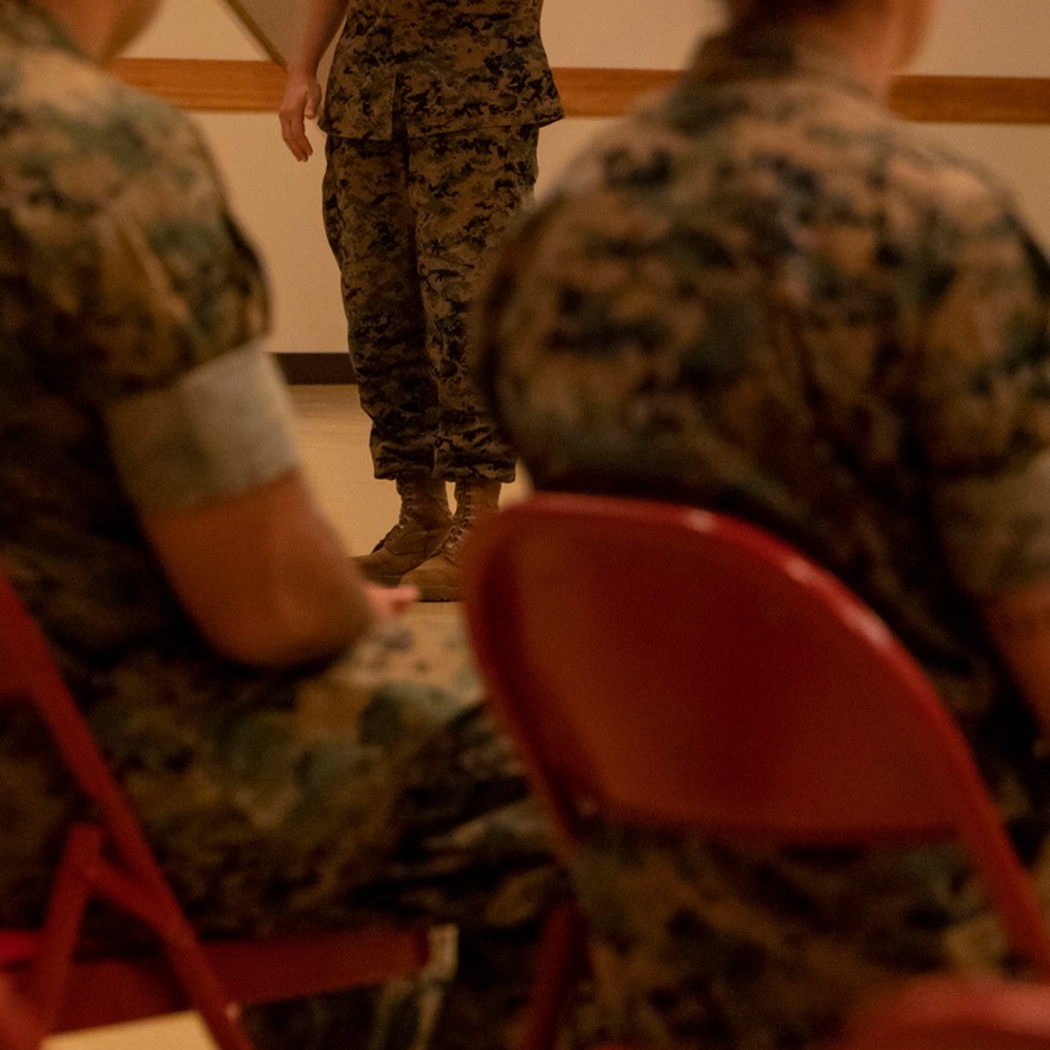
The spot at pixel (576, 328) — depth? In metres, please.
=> 3.16 m
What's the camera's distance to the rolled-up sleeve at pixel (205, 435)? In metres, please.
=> 3.25 m
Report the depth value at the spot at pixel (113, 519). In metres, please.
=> 3.34 m
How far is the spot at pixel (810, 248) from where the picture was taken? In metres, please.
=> 3.09 m
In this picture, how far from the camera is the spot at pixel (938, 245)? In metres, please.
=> 3.07 m
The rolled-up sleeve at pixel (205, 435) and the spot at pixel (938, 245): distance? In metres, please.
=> 0.63 m
